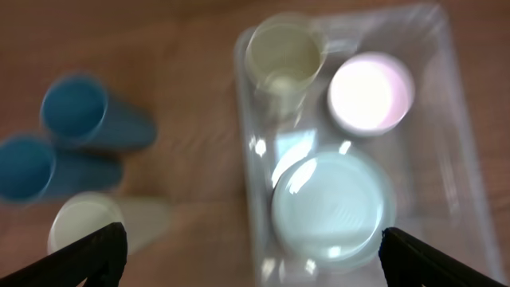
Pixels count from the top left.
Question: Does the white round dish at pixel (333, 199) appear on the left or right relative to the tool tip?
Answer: right

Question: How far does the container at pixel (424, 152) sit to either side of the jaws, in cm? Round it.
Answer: right: 27

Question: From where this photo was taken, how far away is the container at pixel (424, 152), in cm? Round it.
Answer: 42

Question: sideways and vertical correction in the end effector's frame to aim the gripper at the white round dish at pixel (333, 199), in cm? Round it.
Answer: right: 13 and down: 20

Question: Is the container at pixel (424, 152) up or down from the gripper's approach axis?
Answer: down

